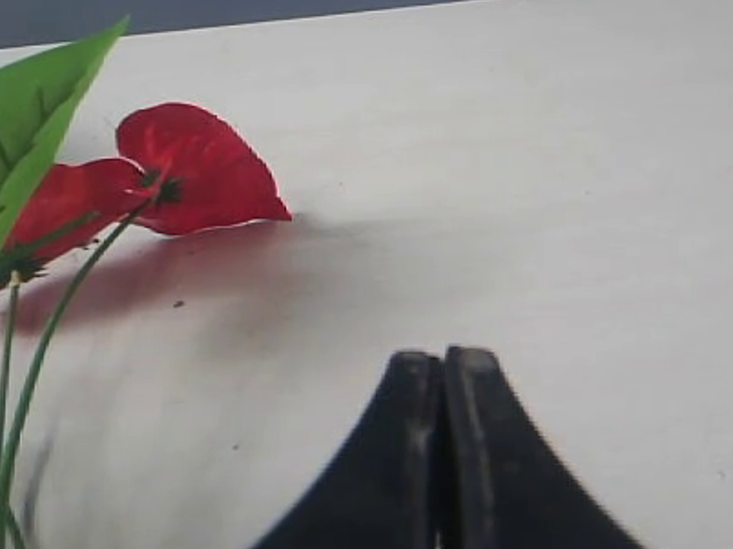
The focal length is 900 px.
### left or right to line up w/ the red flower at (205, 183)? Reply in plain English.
In this image, the red flower at (205, 183) sits on the gripper's left.

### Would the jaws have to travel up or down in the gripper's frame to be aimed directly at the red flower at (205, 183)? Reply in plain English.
For pointing at the red flower at (205, 183), the required vertical shift in gripper coordinates is down.

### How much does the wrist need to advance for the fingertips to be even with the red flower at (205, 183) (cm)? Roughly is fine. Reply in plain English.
The red flower at (205, 183) lies ahead of the gripper tips, along the gripper axis, by 29 centimetres.

